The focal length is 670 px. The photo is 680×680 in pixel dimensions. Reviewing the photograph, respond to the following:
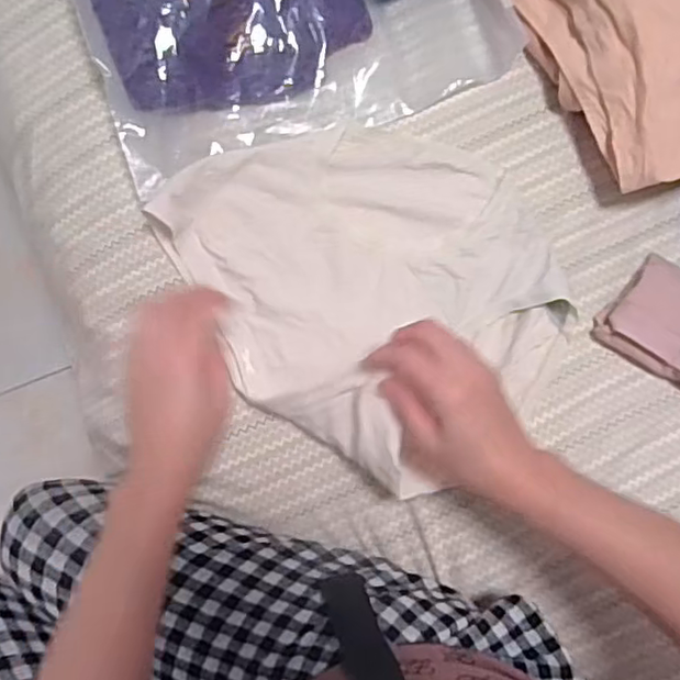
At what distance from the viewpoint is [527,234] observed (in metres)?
0.593

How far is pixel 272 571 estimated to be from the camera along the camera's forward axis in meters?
0.535

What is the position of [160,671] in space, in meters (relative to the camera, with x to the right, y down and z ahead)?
(-0.135, 0.250, 0.524)

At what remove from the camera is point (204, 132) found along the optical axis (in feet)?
1.894

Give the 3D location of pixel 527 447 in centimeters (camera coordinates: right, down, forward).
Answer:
(12.9, 7.3, 45.9)

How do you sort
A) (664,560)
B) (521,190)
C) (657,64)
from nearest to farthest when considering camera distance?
(664,560), (657,64), (521,190)

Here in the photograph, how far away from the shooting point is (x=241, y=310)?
1.903ft

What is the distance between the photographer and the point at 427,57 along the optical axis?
61.8cm

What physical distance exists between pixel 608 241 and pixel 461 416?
0.263m

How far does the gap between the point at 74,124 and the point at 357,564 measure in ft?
1.500

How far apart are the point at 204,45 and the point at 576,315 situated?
389 mm

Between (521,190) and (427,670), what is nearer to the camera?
(427,670)

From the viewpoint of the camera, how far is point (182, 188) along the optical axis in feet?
1.832

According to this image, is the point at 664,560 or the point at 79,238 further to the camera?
the point at 79,238

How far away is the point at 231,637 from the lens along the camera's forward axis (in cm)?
51.4

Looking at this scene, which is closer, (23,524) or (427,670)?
(427,670)

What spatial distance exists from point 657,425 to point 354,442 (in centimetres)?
27.3

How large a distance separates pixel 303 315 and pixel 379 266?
80 mm

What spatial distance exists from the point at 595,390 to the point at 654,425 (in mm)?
59

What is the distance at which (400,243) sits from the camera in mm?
593

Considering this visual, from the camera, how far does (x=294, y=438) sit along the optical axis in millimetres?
585

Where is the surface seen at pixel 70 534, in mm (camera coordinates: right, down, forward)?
(-211, 152, 542)

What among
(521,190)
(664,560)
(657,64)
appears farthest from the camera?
(521,190)
